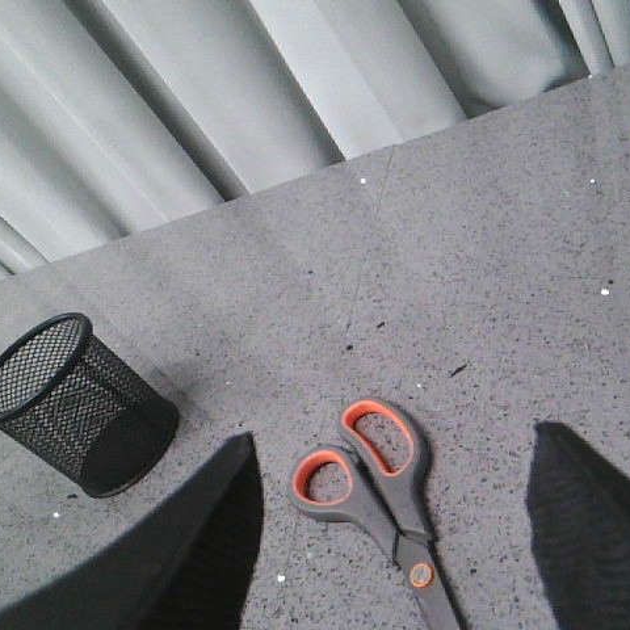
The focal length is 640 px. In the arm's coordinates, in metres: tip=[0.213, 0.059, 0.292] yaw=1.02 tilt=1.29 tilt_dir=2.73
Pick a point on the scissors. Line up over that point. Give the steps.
Scissors: pixel (382, 502)
Where the gripper would land: below the image
Error right in the image: about -0.092 m
Error up in the image: about 0.123 m
Image right, in the arm's axes = (cos(yaw), sin(yaw)) = (cos(1.02), sin(1.02)) = (0.523, 0.852)
Image up, in the arm's axes = (-sin(yaw), cos(yaw)) = (-0.852, 0.523)
Move = error right * image right + error up * image up = -0.092 * (0.523, 0.852) + 0.123 * (-0.852, 0.523) = (-0.153, -0.014) m
Target = tip + move = (0.213, 0.059) + (-0.153, -0.014) = (0.060, 0.045) m
Length of the move = sqrt((-0.153)^2 + (-0.014)^2) = 0.154 m
Lined up already (within 0.02 m)? 0.154 >= 0.02, so no
